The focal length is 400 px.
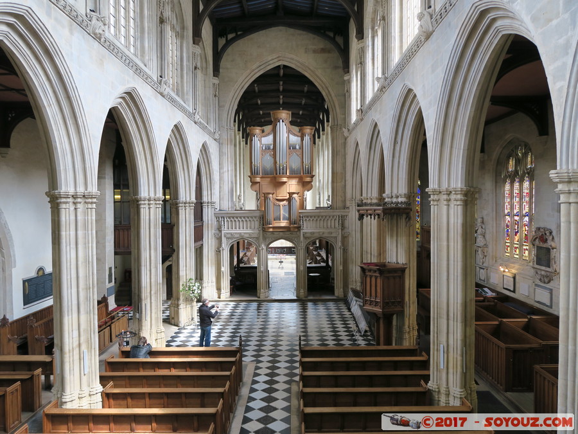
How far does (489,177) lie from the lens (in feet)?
50.3

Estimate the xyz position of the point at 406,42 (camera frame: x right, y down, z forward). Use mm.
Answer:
(2978, -4422, 10250)

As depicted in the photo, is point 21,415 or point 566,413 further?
point 21,415

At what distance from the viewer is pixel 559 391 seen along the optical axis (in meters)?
4.15

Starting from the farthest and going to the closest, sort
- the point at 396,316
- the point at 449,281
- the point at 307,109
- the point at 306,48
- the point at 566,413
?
the point at 307,109, the point at 306,48, the point at 396,316, the point at 449,281, the point at 566,413

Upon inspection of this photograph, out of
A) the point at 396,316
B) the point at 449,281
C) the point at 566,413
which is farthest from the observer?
the point at 396,316

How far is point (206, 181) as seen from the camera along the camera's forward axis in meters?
18.4

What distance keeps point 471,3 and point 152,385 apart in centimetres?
874

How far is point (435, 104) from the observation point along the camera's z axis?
24.9 feet

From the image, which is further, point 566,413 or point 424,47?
point 424,47

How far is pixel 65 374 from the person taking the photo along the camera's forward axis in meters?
7.00

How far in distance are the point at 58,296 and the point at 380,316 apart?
7.14 m

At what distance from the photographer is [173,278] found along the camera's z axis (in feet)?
48.3

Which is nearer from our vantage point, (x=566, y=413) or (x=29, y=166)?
(x=566, y=413)

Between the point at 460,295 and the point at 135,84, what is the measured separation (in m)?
8.59

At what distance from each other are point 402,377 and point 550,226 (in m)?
7.08

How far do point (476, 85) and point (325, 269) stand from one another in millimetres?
15888

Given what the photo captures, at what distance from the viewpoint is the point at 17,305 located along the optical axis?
11.4 meters

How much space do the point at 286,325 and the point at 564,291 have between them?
11.6 m

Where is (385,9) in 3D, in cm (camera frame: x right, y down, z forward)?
(279, -598, 1166)

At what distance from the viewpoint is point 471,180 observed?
7.40 m

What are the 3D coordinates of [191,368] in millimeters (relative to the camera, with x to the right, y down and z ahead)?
(-2131, 3320, 8836)

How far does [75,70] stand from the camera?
6992 mm
